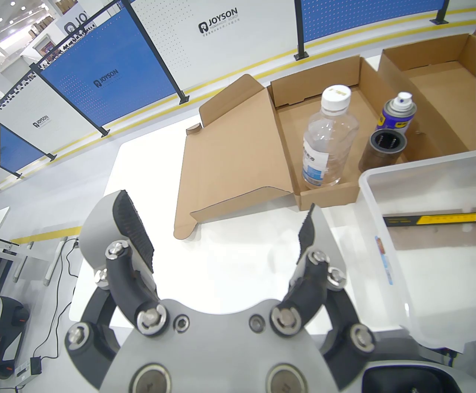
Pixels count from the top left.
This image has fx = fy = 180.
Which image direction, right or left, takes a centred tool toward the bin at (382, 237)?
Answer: right
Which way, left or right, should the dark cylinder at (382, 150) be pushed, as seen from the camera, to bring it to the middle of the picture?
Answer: left
